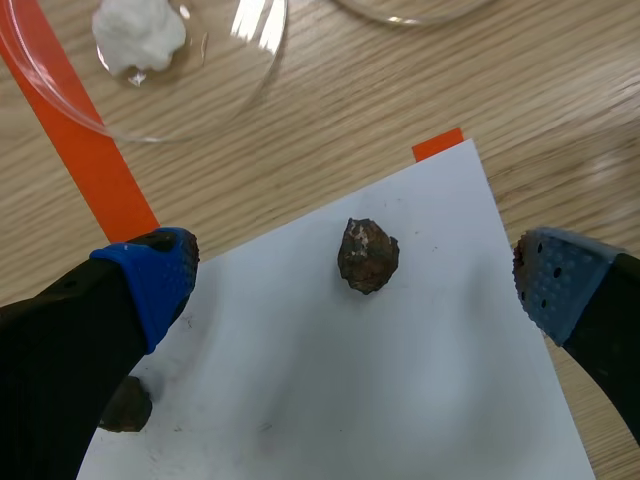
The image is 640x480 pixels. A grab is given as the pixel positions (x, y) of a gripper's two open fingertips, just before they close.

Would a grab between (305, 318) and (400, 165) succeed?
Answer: Yes

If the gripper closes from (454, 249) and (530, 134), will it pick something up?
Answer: No

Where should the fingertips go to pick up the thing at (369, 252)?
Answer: [[313, 285], [416, 217]]

